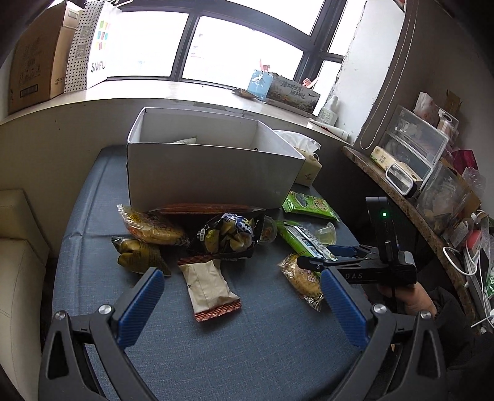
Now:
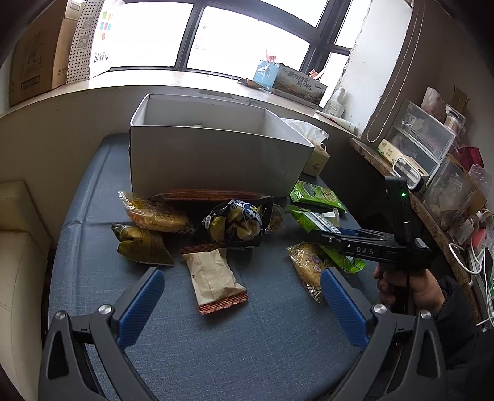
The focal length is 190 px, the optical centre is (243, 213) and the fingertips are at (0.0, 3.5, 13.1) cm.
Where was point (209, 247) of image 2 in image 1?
[203, 259]
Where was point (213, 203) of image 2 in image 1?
[207, 217]
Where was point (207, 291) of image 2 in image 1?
[202, 300]
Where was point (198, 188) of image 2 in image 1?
[193, 201]
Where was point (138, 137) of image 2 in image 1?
[135, 154]
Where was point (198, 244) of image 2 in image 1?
[193, 256]
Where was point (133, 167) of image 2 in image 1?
[130, 183]
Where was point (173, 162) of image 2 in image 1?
[169, 178]
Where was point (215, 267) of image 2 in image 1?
[209, 277]
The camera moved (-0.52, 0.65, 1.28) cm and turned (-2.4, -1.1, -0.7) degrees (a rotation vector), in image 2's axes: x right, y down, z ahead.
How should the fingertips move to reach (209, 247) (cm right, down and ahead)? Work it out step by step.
Same point in image 1: (203, 259)
Lens distortion: small
With the camera's turn undone = (203, 259) rotated by (2.4, 1.1, 0.7) degrees = (207, 250)
Disparity in y = 250 − 247 = 3 px, too small to triangulate
Depth ≈ 22.6 cm
Right of the camera ≈ -4.2 cm
Down from the camera ≈ 4.1 cm
From the fingertips = (right, down, depth) − fingertips = (-4.2, 4.1, 22.6) − (0.0, 3.5, 13.1) = (-4.2, 0.6, 9.5) cm
Between the fingers? no
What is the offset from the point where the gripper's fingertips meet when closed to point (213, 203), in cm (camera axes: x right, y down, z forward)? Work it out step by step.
Same point in image 1: (207, 217)
Lens distortion: small
With the camera's turn undone = (207, 217) rotated by (2.4, 1.1, 0.7) degrees = (211, 209)
Disparity in y = 209 − 203 = 6 px, too small to triangulate
Depth ≈ 24.5 cm
Right of the camera = (x − centre x) × depth ÷ focal length = (213 − 243) × 24.5 ÷ 190 = -3.9 cm
Down from the camera = (y − centre y) × depth ÷ focal length = (203 − 213) × 24.5 ÷ 190 = -1.3 cm
From the fingertips = (right, down, depth) − fingertips = (-3.9, -1.3, 24.5) − (0.0, 3.5, 13.1) = (-3.9, -4.8, 11.4) cm
Between the fingers? no
